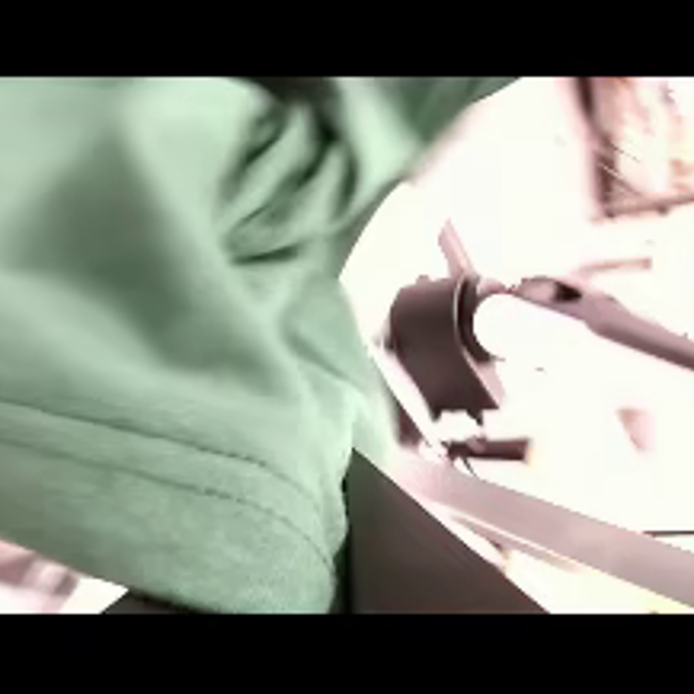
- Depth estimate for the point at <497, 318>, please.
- 66.8 centimetres
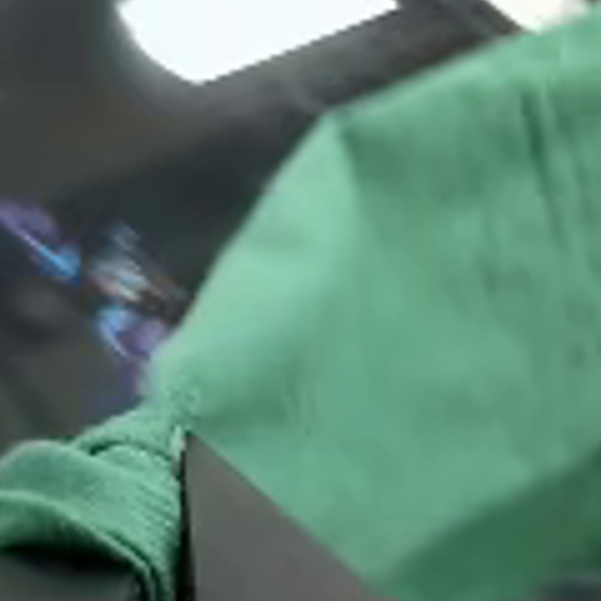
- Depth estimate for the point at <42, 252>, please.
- 90.7 centimetres
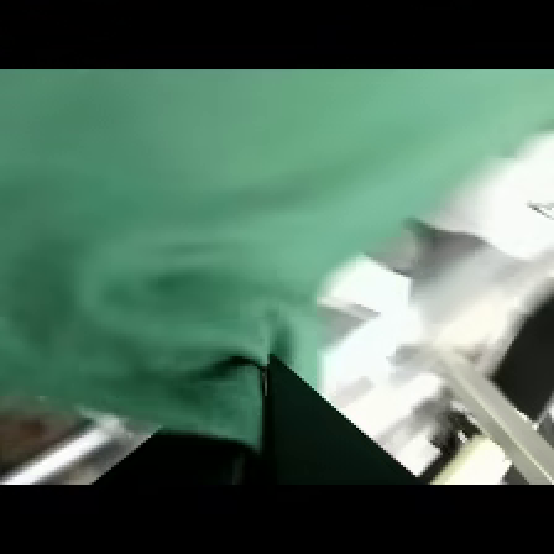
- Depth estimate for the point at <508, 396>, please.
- 61.3 centimetres
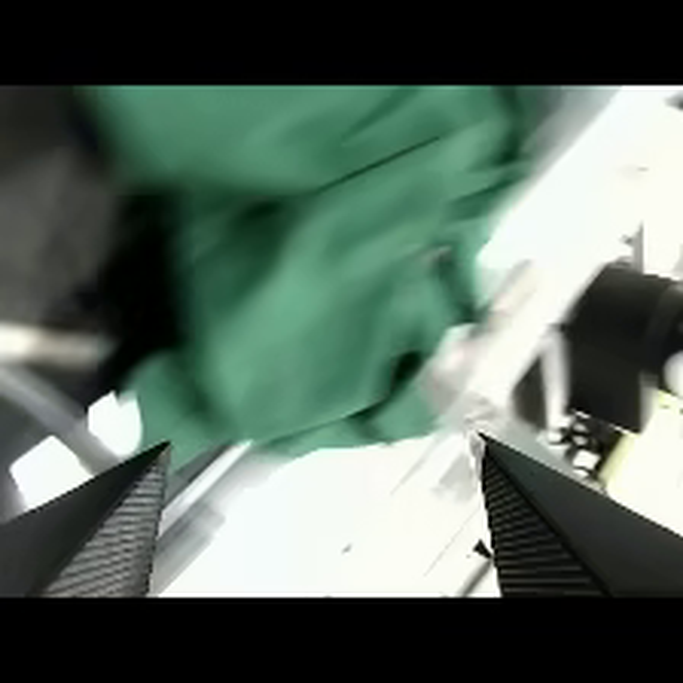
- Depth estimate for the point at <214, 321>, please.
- 32.8 centimetres
